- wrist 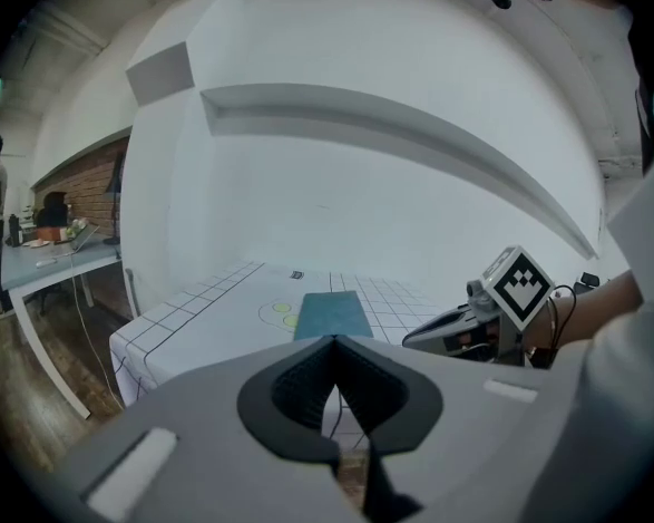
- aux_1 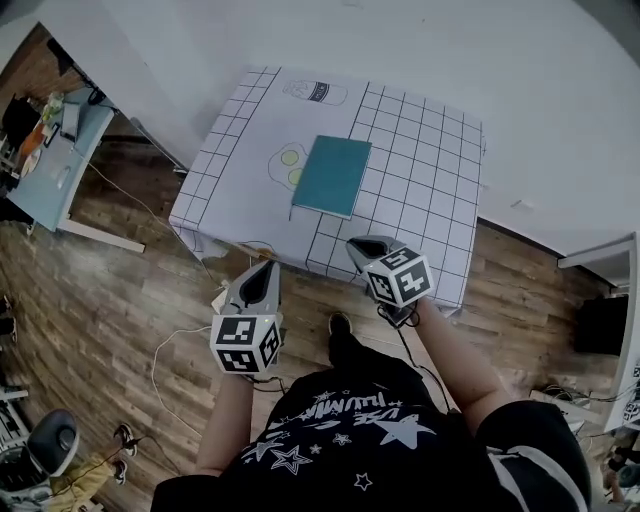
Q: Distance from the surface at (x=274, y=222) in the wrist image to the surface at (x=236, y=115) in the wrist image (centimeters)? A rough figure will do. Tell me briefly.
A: Around 56 centimetres.
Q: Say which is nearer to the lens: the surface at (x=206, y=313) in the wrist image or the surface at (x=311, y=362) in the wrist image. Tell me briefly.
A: The surface at (x=311, y=362) in the wrist image, it seems.
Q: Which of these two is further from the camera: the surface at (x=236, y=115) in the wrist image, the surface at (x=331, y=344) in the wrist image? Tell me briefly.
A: That would be the surface at (x=236, y=115) in the wrist image.
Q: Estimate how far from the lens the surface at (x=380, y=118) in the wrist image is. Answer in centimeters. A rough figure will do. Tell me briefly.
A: 59 centimetres or so.
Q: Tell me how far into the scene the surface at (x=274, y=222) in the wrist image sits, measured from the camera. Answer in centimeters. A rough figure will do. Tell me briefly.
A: 71 centimetres, roughly.
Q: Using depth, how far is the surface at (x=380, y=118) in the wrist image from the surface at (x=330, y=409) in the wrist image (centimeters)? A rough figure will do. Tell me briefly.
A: Just about 96 centimetres.
